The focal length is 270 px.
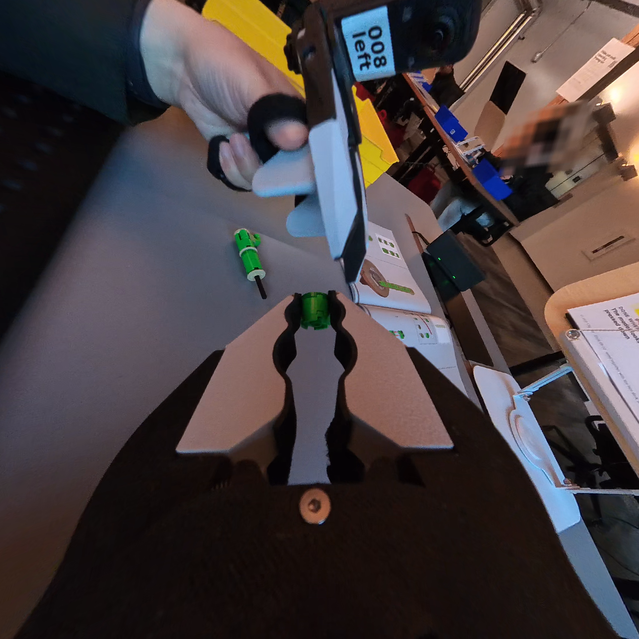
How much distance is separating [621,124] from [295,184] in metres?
7.63

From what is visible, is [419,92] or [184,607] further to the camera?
[419,92]

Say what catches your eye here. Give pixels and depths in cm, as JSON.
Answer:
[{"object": "bench", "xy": [138, 276], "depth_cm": 20.1}]

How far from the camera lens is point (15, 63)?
0.18m

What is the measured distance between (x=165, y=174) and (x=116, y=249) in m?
0.11

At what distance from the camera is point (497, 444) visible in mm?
65

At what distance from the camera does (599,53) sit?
235.5 centimetres

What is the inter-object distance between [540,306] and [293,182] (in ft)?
20.09

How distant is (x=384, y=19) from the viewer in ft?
0.53

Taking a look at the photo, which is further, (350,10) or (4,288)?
(350,10)

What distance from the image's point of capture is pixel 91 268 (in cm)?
18.4

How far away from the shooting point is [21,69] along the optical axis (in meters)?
0.18

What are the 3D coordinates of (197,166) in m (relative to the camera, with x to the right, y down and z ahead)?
(-0.135, -0.169, 0.298)

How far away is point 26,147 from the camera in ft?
0.58

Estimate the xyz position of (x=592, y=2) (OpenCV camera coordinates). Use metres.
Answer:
(4.377, -5.075, 4.292)

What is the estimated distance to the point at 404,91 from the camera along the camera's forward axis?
2.95 m

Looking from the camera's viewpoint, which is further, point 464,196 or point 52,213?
point 464,196

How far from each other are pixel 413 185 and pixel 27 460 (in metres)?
3.82
